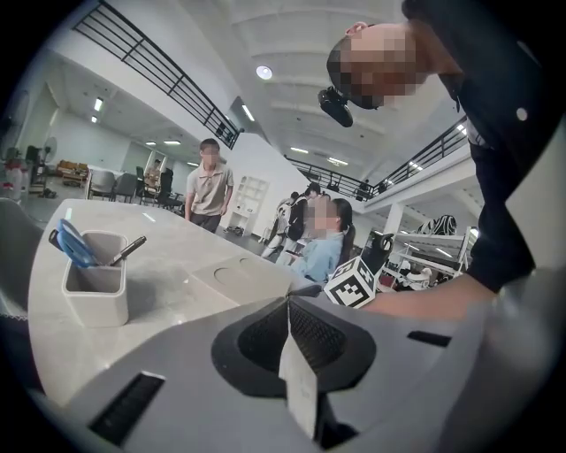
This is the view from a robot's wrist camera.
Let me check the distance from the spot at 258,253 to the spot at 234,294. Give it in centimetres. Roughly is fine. My estimate is 279 cm.
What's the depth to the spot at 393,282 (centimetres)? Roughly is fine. 237 cm, roughly.
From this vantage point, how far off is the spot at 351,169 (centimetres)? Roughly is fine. Roughly 686 cm from the viewpoint.
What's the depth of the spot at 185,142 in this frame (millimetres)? Somewhere near 3710 mm.
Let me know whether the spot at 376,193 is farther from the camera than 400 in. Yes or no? no
